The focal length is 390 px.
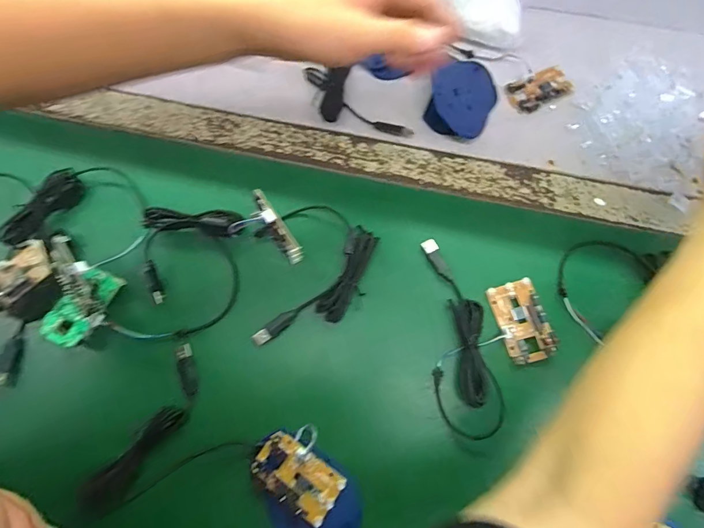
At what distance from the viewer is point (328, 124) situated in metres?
0.460

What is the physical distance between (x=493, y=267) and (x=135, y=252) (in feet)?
1.251

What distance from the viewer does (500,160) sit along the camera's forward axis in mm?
445

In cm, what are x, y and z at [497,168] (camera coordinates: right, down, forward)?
(16.6, -10.9, 44.1)

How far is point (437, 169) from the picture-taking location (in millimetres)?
441

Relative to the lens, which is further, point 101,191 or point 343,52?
point 101,191

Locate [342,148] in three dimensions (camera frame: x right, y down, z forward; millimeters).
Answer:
(-11, -135, 452)

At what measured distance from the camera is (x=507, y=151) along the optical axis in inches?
17.64

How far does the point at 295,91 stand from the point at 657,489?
1.594ft

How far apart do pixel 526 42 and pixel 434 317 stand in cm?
37.1

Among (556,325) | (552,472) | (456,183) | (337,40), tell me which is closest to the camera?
(552,472)

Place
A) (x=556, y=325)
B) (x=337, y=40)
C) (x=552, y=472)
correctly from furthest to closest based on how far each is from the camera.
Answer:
(x=556, y=325)
(x=337, y=40)
(x=552, y=472)

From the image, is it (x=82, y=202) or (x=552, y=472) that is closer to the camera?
(x=552, y=472)

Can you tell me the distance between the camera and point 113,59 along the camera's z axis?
0.276 metres

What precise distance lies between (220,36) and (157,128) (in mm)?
241

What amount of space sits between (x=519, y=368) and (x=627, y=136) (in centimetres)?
29.8

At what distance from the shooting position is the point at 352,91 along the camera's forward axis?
1.555 ft

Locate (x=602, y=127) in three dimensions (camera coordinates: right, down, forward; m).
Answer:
(0.290, -0.159, 0.448)

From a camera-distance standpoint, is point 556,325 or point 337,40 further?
point 556,325

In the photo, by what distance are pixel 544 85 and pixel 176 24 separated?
0.411 m

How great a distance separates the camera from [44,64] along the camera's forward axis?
266 millimetres

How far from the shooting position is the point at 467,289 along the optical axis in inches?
15.75

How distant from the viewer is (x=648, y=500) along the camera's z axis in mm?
195
